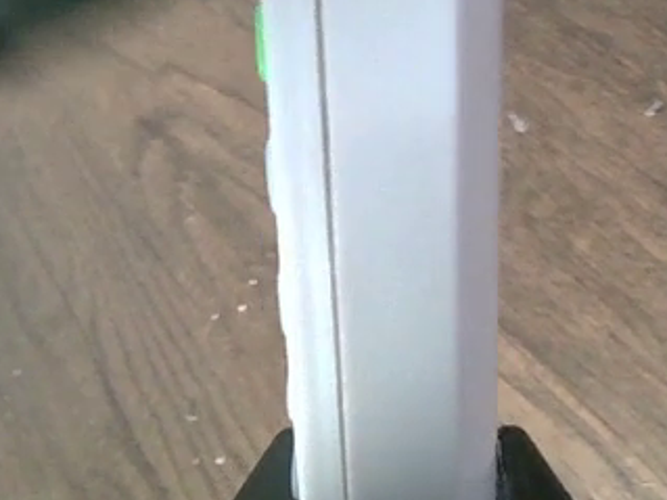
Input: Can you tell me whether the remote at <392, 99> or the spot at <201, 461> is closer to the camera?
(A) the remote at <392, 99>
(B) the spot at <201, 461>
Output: A
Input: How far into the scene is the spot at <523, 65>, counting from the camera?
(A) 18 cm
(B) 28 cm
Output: B
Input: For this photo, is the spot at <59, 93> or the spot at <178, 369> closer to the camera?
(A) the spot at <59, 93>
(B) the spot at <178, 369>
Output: B
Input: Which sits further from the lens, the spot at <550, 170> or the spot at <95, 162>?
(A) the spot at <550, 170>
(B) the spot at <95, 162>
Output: B
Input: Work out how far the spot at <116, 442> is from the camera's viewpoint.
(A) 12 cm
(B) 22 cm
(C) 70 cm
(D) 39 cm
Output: D
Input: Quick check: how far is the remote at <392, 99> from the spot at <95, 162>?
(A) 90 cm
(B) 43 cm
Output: B
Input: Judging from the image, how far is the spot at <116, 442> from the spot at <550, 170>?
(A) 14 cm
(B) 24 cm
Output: B
